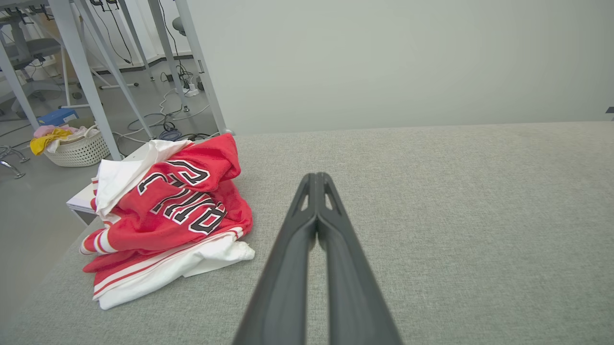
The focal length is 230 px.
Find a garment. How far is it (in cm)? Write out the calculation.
Location: (171, 207)
Edge pixels: (143, 160), (183, 275)
Apparent span = √((183 - 143)² + (275 - 160)²) = 122 px
Real span ≈ 13.1 cm
Distance = focal length × real span / apparent span = 230 × 13.1 / 122 = 24.7 cm
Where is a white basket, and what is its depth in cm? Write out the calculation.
Location: (82, 152)
Edge pixels: (73, 141), (80, 166)
Apparent span = √((80 - 73)² + (166 - 141)²) = 26 px
Real span ≈ 11.8 cm
Distance = focal length × real span / apparent span = 230 × 11.8 / 26 = 104.4 cm
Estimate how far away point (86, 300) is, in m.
0.228
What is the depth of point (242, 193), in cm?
32.4
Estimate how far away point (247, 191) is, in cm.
32.6
